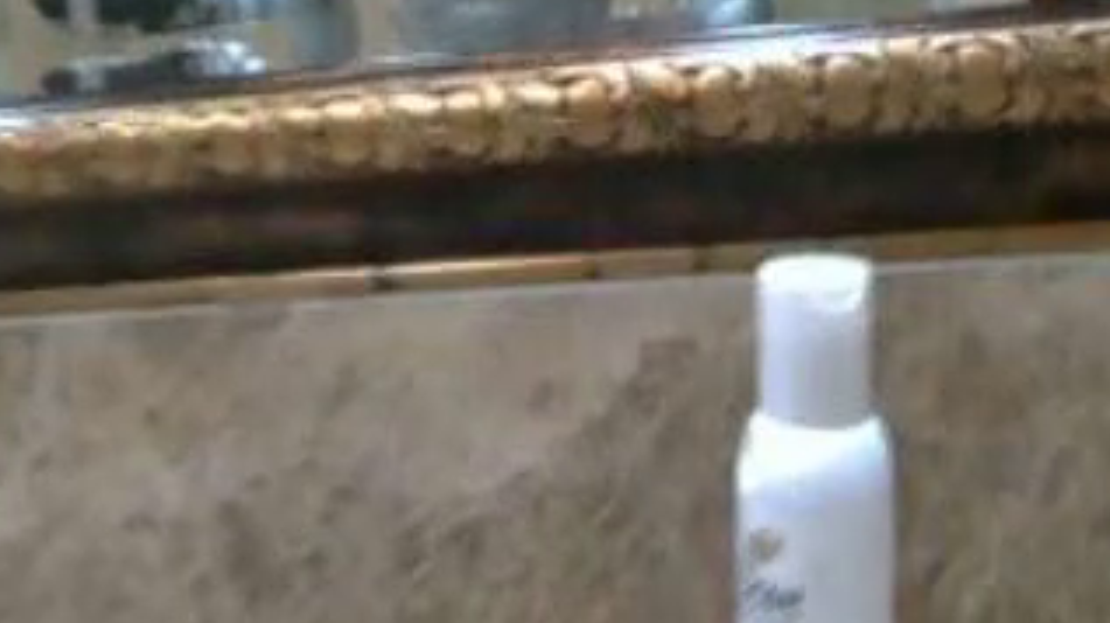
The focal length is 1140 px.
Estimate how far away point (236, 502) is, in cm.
40.4
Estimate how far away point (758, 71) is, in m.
0.351
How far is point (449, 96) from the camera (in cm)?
37.0
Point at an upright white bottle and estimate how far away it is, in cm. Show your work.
Location: (814, 533)
Opposite edges: (733, 537), (894, 537)
Apparent size = 894 − 733 = 161 px
Actual size ≈ 3.9 cm
Distance from the camera = focal length × actual size / apparent size = 1140 × 3.9 / 161 = 27.6 cm
